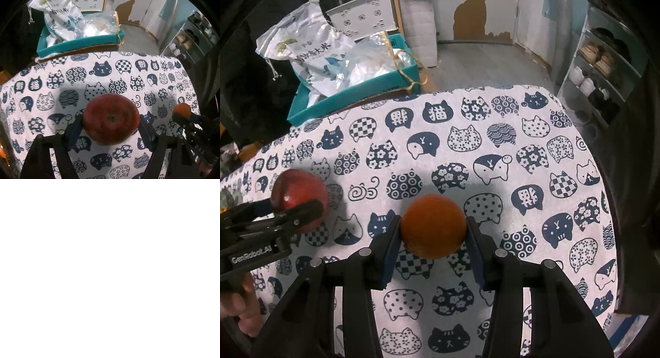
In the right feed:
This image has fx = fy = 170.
Query: From where this photo was taken, how far away is pixel [374, 92]? A rough figure will do.
Result: ~33 cm
Query: depth of pixel [419, 219]
A rough figure will do.
Result: ~10 cm
Query: What distance is pixel [334, 166] from the camera at? A rough figure will do.
Result: ~20 cm
